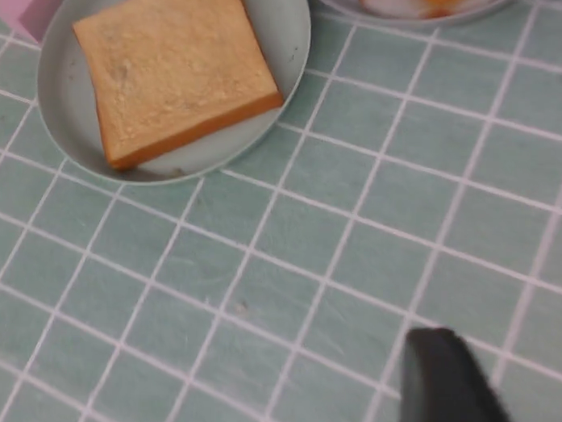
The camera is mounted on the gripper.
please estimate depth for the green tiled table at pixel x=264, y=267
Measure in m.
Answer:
approximately 0.420 m
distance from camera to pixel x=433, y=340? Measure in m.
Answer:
approximately 0.106 m
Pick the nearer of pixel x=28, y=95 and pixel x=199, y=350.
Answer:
pixel x=199, y=350
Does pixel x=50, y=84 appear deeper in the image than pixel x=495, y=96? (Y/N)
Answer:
Y
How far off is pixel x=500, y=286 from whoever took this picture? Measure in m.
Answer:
approximately 0.385 m
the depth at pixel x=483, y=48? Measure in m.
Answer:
approximately 0.441 m
